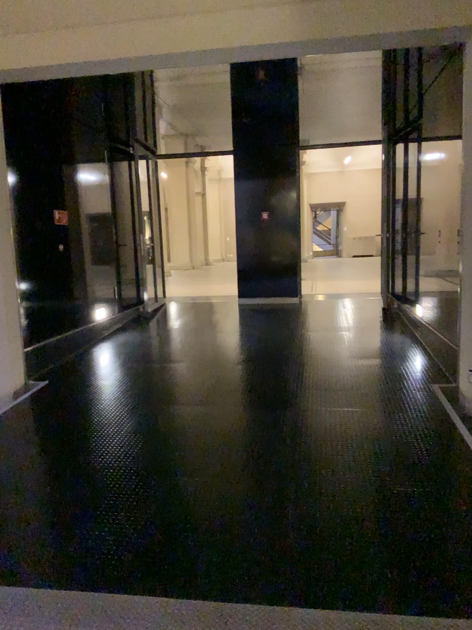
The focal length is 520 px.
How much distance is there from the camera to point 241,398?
427 cm

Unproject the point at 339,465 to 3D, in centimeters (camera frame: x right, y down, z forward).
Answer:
(63, 95, 317)

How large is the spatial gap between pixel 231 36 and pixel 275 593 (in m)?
3.85

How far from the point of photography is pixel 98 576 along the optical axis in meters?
2.33

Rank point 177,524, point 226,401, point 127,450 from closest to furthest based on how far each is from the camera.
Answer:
point 177,524, point 127,450, point 226,401

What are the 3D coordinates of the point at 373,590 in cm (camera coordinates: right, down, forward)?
(57, 116, 216)

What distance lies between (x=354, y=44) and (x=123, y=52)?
73.0 inches

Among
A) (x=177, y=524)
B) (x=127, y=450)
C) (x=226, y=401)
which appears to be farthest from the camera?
(x=226, y=401)

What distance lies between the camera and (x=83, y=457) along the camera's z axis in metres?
3.42

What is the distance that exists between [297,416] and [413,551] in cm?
160

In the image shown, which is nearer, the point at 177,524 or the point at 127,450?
the point at 177,524

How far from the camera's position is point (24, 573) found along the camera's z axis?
7.72ft

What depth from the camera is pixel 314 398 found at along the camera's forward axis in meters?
4.15

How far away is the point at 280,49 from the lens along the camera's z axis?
4.09m

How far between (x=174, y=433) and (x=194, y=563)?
142cm

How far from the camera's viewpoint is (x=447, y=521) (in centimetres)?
258

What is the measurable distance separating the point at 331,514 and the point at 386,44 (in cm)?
342

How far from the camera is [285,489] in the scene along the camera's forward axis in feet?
9.71

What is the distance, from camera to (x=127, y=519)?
276cm

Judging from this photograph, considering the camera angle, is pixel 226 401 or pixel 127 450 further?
pixel 226 401

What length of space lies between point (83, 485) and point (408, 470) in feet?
6.30

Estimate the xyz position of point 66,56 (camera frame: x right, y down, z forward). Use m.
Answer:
(-1.40, -2.08, 4.33)
